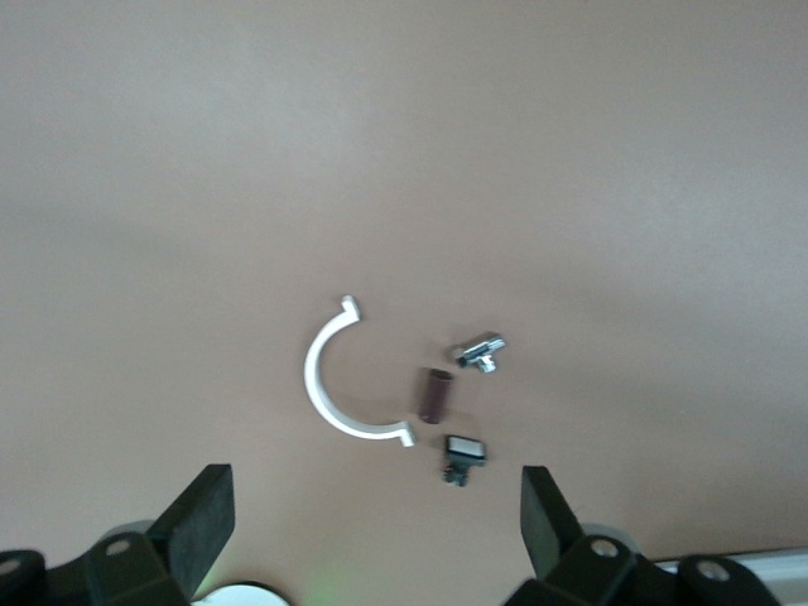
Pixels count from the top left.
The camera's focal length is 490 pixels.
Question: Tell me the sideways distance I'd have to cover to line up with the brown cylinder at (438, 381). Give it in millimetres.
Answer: 46 mm right

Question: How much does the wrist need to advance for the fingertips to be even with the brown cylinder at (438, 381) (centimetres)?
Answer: 41.0 cm

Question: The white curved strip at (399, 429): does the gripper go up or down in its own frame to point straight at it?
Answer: down

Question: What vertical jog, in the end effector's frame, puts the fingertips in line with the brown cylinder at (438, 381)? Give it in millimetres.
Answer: 61 mm down

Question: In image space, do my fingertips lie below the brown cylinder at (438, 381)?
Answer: yes

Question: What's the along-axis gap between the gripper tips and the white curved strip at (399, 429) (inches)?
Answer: 16.9 in

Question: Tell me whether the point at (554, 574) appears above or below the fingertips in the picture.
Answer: below

